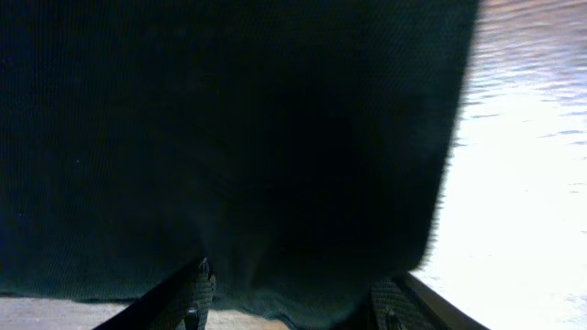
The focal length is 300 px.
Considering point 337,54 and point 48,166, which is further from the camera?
point 48,166

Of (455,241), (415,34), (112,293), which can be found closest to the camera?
(415,34)

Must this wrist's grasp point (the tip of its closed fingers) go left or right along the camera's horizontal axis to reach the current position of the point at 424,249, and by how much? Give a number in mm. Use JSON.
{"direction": "right", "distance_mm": 42}

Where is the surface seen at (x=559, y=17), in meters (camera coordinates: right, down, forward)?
(0.055, -0.030, 0.061)

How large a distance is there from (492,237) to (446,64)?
0.055 m

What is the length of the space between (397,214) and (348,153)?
2.4 centimetres

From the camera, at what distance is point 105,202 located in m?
0.099

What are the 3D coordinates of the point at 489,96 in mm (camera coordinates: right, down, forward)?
(47, -16, 70)

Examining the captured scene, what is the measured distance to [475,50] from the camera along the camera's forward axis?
66 millimetres

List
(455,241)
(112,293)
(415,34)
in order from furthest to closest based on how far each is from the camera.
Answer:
(112,293) → (455,241) → (415,34)

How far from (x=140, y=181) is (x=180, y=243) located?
0.025m

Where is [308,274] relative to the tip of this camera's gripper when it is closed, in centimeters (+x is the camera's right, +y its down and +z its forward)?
(0.6, 0.3, 0.6)

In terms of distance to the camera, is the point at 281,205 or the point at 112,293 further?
the point at 112,293

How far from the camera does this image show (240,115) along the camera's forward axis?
0.264 feet

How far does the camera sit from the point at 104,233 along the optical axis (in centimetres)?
10.5

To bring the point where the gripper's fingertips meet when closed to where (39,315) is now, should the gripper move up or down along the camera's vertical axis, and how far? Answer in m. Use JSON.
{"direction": "down", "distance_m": 0.035}

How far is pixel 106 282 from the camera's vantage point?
116mm

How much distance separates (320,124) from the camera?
79 millimetres

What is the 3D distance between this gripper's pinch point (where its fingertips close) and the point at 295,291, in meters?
0.014

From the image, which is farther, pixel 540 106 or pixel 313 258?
pixel 313 258

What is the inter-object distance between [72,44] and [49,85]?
0.015 meters

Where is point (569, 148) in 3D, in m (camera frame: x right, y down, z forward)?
(0.069, -0.004, 0.073)

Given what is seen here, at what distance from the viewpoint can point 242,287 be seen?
0.107 metres

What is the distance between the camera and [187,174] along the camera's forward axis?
0.296 ft

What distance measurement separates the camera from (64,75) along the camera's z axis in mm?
81

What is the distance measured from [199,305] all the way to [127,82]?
0.066 m

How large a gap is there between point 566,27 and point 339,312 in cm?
10.2
